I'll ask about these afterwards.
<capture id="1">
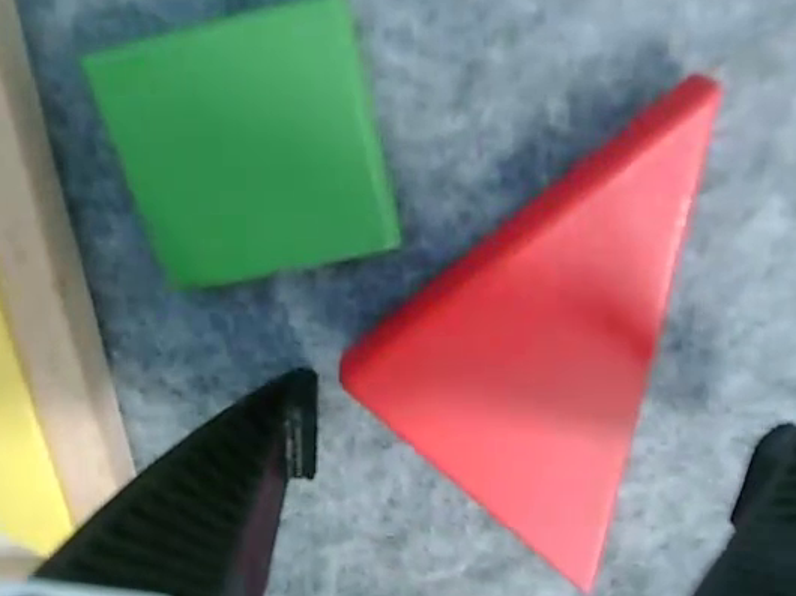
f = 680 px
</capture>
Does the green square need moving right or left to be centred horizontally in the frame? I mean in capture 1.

Right.

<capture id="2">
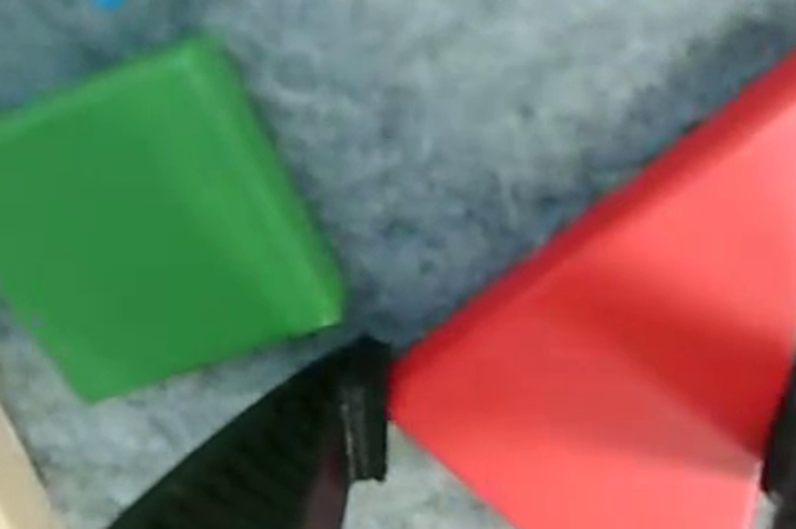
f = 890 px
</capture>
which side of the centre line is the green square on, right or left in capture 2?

Left.

